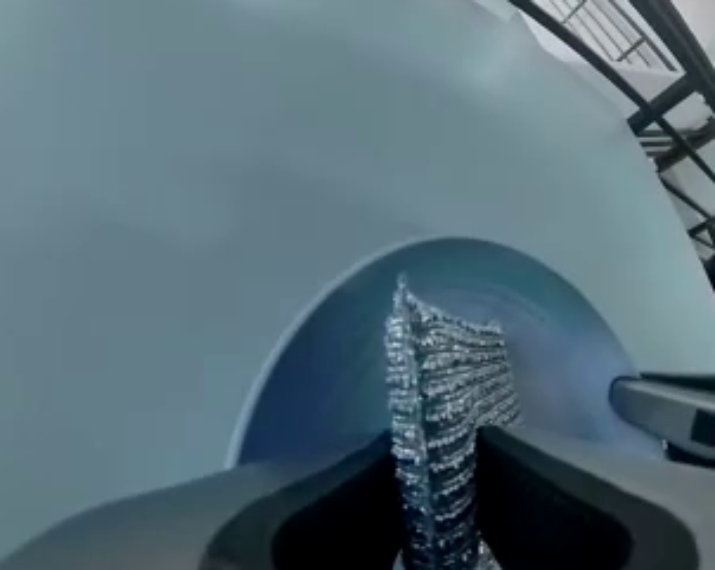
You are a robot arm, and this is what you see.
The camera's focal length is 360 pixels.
Could you work out the distance between the scrubber at (446,471) and the spot at pixel (458,53) (millimetres)? Say it as you would aloud.
Four hundred twenty-three millimetres.
Range to the scrubber at (446,471) (millimetres)? Say it as you would aloud.
Seventy-seven millimetres.
Give me the range from the camera to the spot at pixel (214,107). I need it in millimetres. Say it as you would aloud.
One hundred eighty-five millimetres.
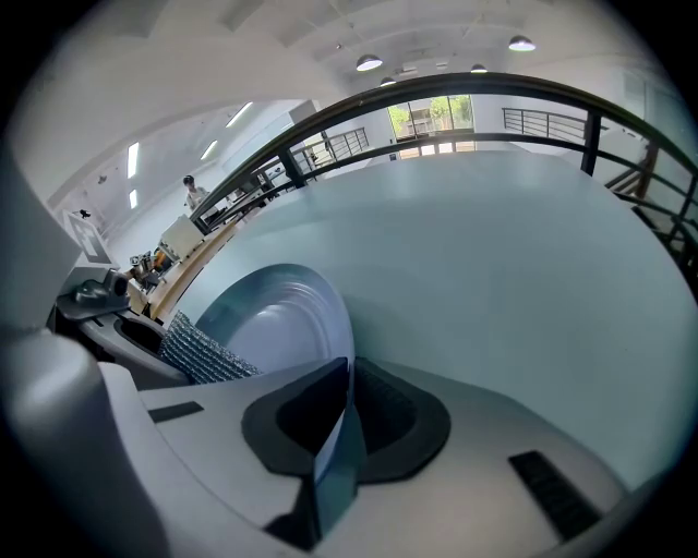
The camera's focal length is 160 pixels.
Could you work out the distance between the spot at pixel (473,157) and the spot at pixel (490,268) (millimetres)? Say it as you would aloud.
Four hundred forty millimetres.
Range to the round pale blue plate at (277,322) (millimetres)? Say it as you would aloud.
One hundred seventy-six millimetres.
Give me the range from the camera to the spot at pixel (473,157). I need it in millimetres. Say it as you would aloud.
Three hundred thirty-five millimetres.
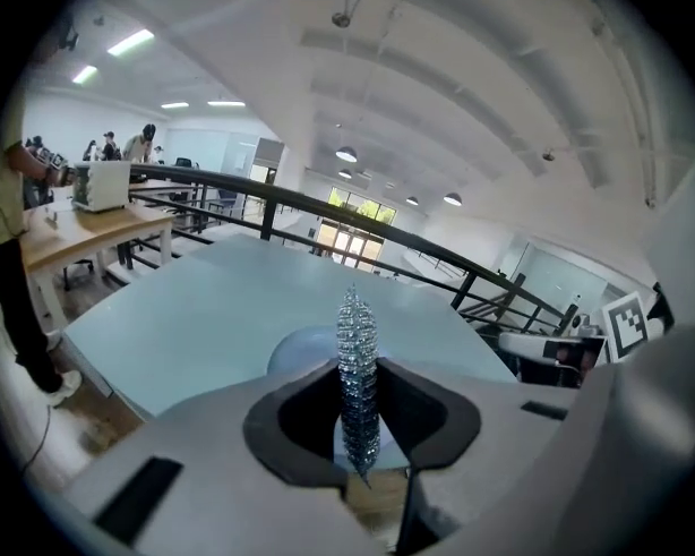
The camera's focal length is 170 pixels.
Could you work out the distance between the scrubber at (357,368) and the plate at (300,351) (millimetres)? Say it as you would aloud.
Two hundred fifty-two millimetres.
Range to the scrubber at (357,368) (millimetres)? Say it as you would aloud.
Ninety-four millimetres.
Give me the range from the camera to the spot at pixel (425,323). I need it in millimetres. Say it as you would aloud.
Six hundred eight millimetres.
